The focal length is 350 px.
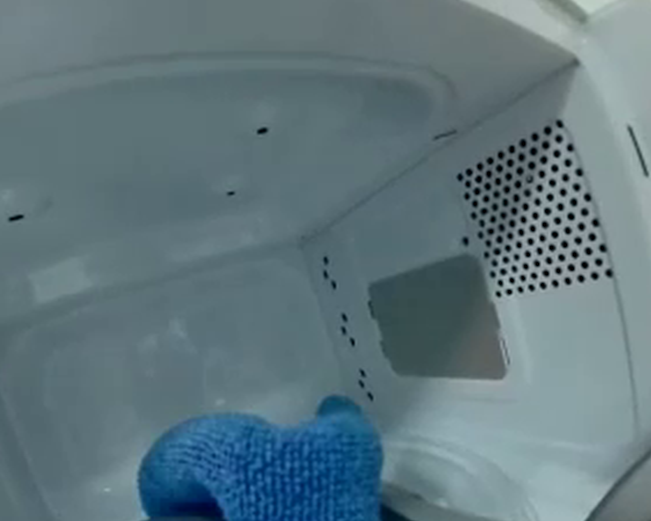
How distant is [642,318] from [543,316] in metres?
0.044

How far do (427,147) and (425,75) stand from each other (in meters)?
0.069

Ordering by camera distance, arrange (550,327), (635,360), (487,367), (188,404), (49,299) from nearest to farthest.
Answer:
(635,360) → (550,327) → (487,367) → (49,299) → (188,404)

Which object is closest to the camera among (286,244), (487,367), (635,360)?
(635,360)

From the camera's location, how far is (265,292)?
31.5 centimetres

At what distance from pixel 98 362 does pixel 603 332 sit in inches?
12.74

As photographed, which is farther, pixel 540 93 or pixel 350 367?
pixel 350 367

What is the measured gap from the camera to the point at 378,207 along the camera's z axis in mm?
234

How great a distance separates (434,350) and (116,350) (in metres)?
0.240

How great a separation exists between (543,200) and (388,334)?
0.485ft

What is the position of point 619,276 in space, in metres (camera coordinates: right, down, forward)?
(0.115, 0.002, 0.115)

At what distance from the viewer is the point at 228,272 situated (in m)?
0.299

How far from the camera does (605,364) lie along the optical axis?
0.401ft

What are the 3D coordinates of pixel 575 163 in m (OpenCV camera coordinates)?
(0.098, -0.041, 0.123)

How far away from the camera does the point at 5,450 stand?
175 millimetres

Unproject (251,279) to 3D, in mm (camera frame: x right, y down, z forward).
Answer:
(-66, 16, 310)

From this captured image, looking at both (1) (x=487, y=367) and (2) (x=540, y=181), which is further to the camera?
(1) (x=487, y=367)

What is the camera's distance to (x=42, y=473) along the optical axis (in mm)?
195

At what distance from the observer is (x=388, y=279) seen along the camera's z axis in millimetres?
240

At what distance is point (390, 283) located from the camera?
239 mm

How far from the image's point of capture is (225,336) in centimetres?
29.2

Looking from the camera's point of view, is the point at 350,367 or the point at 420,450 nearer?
the point at 420,450

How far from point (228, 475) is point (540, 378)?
0.519 feet
